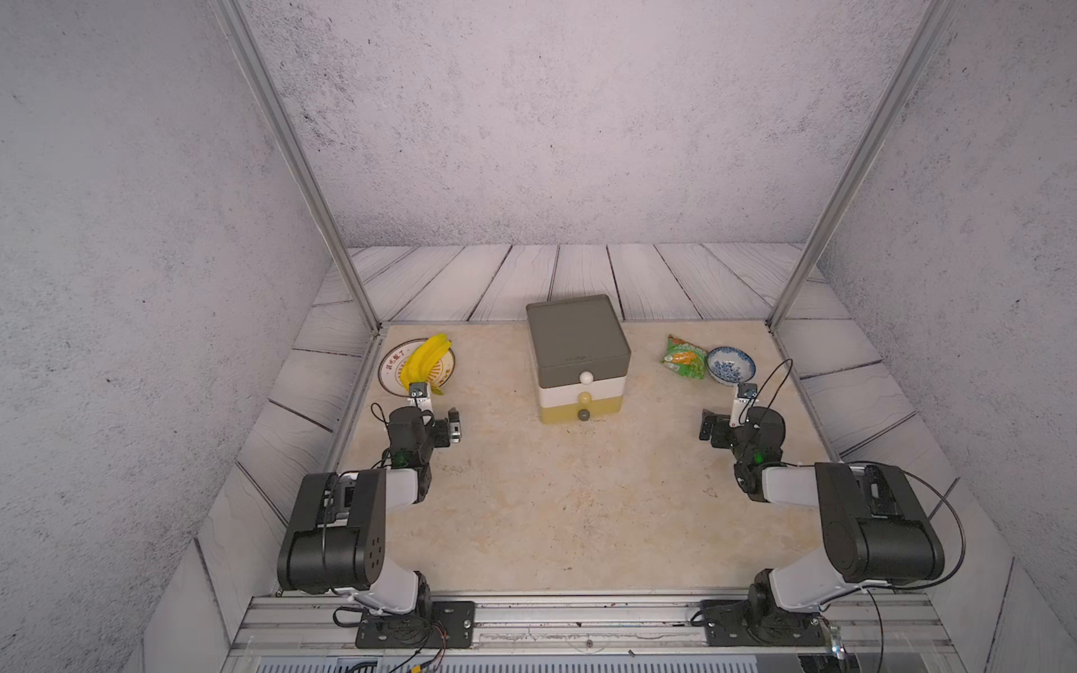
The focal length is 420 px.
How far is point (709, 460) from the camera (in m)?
0.95
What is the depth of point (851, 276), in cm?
96.1
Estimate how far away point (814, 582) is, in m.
0.55
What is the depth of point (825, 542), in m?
0.50
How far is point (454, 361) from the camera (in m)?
1.13
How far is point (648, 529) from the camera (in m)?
0.86
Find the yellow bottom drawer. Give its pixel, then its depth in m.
(585, 411), 0.998 m
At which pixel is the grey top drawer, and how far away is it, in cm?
(576, 340), 91.1 cm
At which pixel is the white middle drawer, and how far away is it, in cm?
(602, 389), 94.5 cm
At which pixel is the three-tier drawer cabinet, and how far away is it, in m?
(580, 347), 0.896 m
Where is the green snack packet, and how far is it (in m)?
(685, 358), 1.083 m
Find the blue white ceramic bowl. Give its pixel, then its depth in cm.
(726, 364), 111.7 cm
